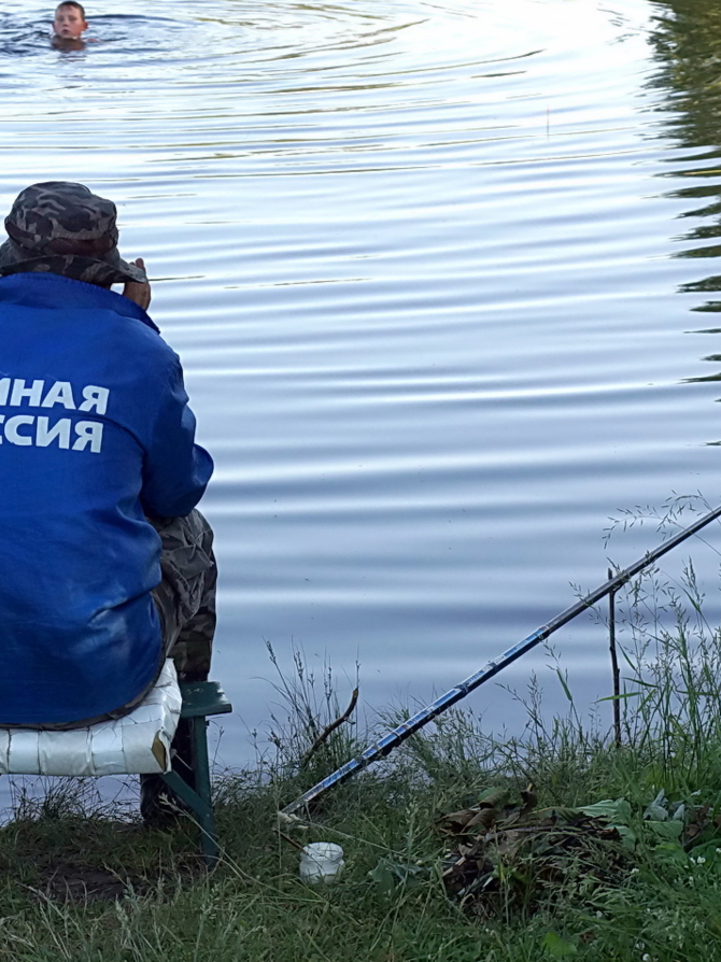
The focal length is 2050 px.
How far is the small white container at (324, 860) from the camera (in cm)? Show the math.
Edge pixels: (299, 862), (344, 862)
Real size: about 9.7 cm
Apparent size = 344 - 299 = 45 px
Distance from the camera = focal length * real size / apparent size = 2050 * 9.7 / 45 = 441.9 cm
